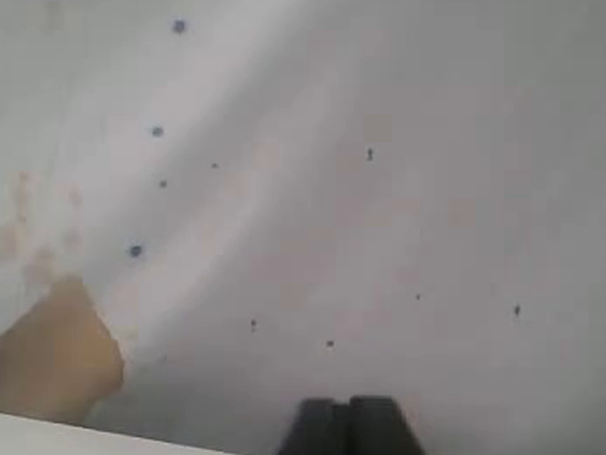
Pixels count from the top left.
the spot at pixel 552,243 observed depth = 773 mm
distance from camera to the spot at pixel 222,137 = 693 mm
depth of the spot at pixel 153,310 = 746 mm
depth of the spot at pixel 79,332 = 742 mm
the spot at pixel 417,99 z distance from camera = 703 mm
measured distance the spot at pixel 79,332 to the spot at pixel 153,310 = 64 mm
